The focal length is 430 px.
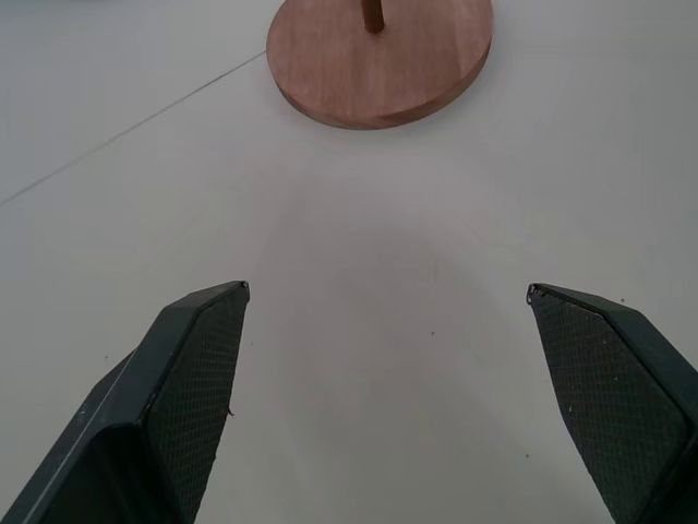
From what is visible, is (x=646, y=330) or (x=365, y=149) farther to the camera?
(x=365, y=149)

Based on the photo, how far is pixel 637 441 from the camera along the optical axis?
0.07 metres

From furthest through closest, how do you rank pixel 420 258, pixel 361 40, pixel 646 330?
pixel 361 40
pixel 420 258
pixel 646 330

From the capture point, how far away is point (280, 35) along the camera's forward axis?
0.28 meters

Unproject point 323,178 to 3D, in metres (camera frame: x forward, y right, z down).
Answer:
(0.243, -0.014, -0.049)

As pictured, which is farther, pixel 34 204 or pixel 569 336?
pixel 34 204

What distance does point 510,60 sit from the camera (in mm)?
251

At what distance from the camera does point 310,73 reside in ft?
0.88

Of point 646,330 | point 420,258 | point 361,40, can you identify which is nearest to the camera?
point 646,330

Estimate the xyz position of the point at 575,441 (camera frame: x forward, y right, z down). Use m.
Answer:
(0.082, 0.044, 0.034)

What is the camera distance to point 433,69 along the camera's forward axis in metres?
0.25

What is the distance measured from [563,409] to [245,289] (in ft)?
0.24

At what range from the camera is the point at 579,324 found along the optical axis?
0.270 feet

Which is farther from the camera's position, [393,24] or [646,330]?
[393,24]

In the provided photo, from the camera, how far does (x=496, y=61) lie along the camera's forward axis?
252 millimetres

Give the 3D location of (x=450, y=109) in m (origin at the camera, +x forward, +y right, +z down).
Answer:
(0.246, 0.059, -0.089)

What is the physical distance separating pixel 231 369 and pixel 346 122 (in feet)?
0.64

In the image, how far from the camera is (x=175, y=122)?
0.932 ft

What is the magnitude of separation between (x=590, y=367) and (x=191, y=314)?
0.237 feet

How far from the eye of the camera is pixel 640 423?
0.07 metres

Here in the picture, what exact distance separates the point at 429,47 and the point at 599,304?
22.3cm

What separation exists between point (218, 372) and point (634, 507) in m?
0.07

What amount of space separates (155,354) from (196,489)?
0.02 metres
